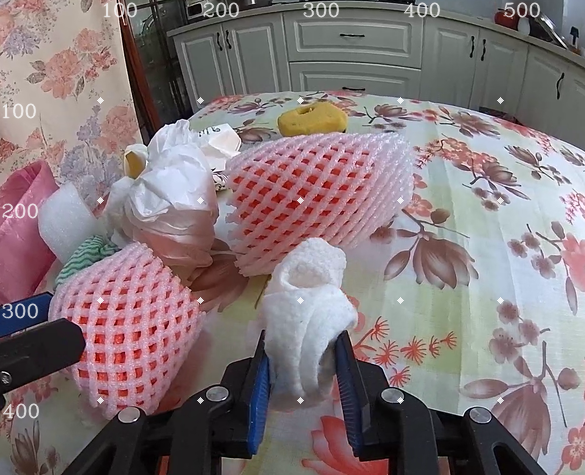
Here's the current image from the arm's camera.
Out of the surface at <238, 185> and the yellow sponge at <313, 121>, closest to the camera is the surface at <238, 185>.
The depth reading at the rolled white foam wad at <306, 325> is 9.8 cm.
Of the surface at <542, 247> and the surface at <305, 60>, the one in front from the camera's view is the surface at <542, 247>.
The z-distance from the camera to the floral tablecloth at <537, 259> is 16.9 cm.
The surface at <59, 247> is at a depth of 19.7 cm.
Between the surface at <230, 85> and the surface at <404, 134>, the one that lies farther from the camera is the surface at <230, 85>.
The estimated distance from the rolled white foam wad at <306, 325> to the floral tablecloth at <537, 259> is 20.2 cm.
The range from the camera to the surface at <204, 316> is 15.5 cm.
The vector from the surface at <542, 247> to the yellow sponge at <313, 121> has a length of 25.0 cm.
